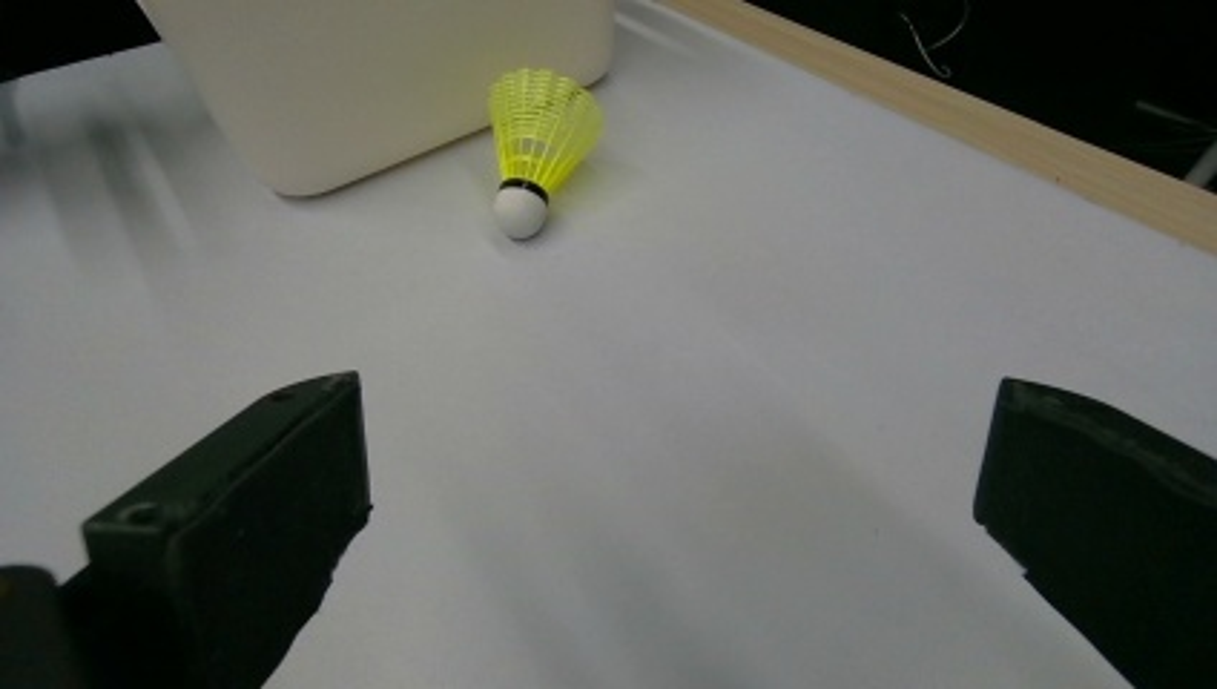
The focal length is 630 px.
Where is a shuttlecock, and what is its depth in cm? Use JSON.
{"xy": [538, 142], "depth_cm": 32.0}
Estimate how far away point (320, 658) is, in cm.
19.8
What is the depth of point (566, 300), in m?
0.30
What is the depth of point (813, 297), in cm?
29.2
